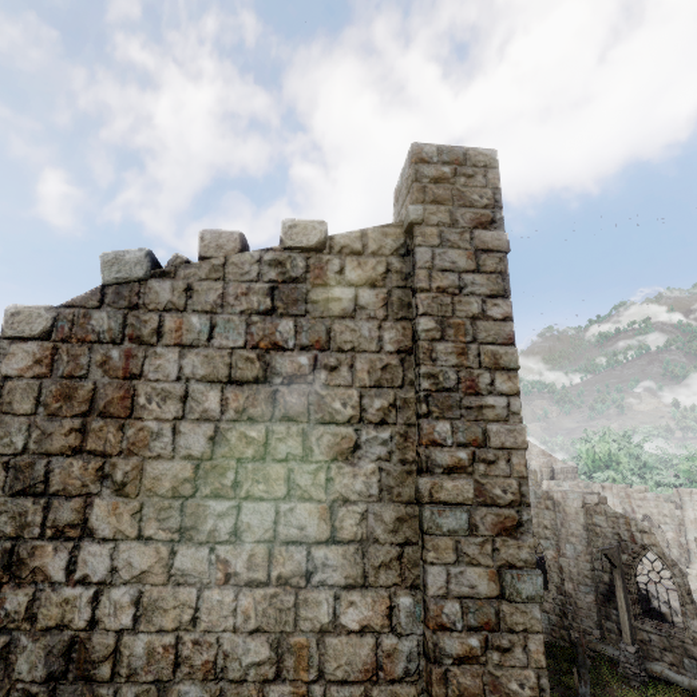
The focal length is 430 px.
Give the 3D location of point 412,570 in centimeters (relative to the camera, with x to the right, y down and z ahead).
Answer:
(75, 266, 532)

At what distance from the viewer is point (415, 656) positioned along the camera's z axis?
5.10 m

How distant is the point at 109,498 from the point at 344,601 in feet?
10.1

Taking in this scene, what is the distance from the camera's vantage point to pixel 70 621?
4.70 metres

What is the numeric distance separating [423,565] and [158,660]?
10.4ft

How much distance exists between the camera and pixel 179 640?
4814mm

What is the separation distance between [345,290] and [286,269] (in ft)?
2.89

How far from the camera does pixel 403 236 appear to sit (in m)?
6.26

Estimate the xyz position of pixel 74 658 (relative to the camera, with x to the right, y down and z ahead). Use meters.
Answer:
(-3.05, 3.43, 4.63)

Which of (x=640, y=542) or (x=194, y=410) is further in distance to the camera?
(x=640, y=542)

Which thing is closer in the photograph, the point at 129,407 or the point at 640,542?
the point at 129,407

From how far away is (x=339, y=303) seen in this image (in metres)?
5.93

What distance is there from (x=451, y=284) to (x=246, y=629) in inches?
193

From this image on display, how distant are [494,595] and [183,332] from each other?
4.93 m

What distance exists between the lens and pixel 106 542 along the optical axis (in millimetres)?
4928

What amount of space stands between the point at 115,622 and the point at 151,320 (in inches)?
141

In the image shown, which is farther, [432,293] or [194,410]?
[432,293]

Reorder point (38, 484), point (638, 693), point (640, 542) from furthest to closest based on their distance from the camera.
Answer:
1. point (640, 542)
2. point (638, 693)
3. point (38, 484)

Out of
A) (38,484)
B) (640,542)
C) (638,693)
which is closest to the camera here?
(38,484)

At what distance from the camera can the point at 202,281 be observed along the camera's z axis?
5.75m

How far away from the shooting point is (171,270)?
5.73 meters

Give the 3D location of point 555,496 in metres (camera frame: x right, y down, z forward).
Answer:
(10.14, 7.27, 22.24)

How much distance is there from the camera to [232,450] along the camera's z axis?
534 cm
